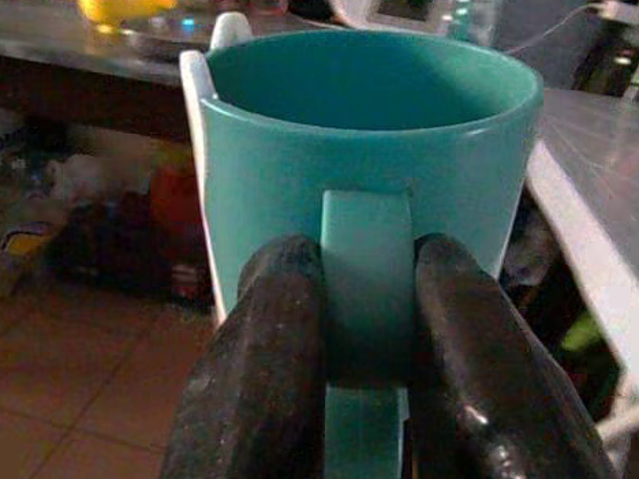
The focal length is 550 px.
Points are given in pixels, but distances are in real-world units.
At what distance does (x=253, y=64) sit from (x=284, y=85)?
12mm

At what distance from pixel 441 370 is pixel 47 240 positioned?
4.451 feet

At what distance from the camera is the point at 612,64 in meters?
0.92

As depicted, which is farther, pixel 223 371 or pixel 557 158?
pixel 557 158

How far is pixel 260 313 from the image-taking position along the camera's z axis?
2.80 inches

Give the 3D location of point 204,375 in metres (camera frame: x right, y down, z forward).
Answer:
(-0.013, 0.016, 0.065)

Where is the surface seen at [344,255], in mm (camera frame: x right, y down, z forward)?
(4, 2, 86)

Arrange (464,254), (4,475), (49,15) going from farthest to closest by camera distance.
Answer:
(4,475) → (49,15) → (464,254)

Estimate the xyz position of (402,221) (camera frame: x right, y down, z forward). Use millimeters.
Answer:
(13, -3, 90)

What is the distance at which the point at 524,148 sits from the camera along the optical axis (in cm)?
11.9

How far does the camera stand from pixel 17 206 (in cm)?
124.2

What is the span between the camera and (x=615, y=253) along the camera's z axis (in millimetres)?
351

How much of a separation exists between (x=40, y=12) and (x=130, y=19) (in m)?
0.22

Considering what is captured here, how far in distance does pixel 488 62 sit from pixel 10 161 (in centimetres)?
130.9

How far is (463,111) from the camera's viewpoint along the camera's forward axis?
16.3 centimetres

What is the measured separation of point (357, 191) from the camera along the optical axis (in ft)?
0.31

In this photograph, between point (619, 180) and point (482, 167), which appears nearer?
point (482, 167)

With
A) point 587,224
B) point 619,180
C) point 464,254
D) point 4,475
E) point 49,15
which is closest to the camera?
point 464,254

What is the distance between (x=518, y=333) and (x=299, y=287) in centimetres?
2.9

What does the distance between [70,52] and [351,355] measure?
659 mm

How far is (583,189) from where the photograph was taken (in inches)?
17.52

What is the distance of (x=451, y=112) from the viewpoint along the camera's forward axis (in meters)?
0.17

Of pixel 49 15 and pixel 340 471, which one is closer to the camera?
pixel 340 471
